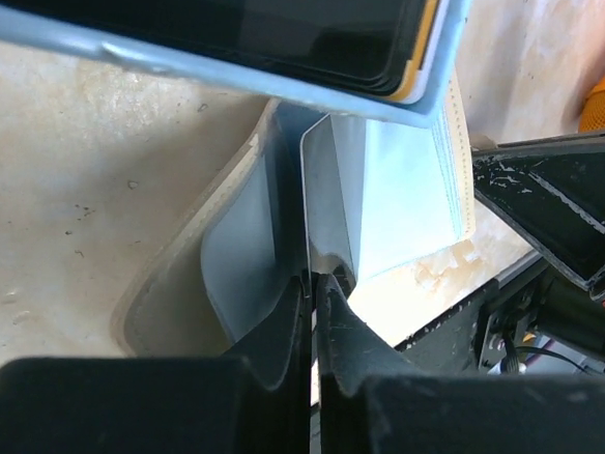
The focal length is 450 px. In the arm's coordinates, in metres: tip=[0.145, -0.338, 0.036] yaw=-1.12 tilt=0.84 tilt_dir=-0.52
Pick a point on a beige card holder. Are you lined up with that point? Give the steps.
Beige card holder: at (178, 289)
Going straight down, the gripper lands at: (269, 258)
Offset right in the picture ≈ -0.042 m
Offset up in the picture ≈ 0.012 m (measured in the arm's xy plane; from this camera angle, the point appears below the landing spot)
Picture right, in the arm's axes = (cos(yaw), sin(yaw)) = (cos(-1.12), sin(-1.12)) = (0.436, -0.900)
Picture up, in the arm's axes = (-sin(yaw), cos(yaw)) = (0.900, 0.436)
Move = offset right × picture right + offset up × picture up = -0.042 × (0.436, -0.900) + 0.012 × (0.900, 0.436) = (-0.008, 0.043) m
New position = tip + move = (0.145, -0.338) + (-0.008, 0.043) = (0.137, -0.295) m
Length of the move = √((-0.008)² + 0.043²) = 0.044 m
Lined up (within 0.02 m)? 0.044 ≥ 0.02, so no
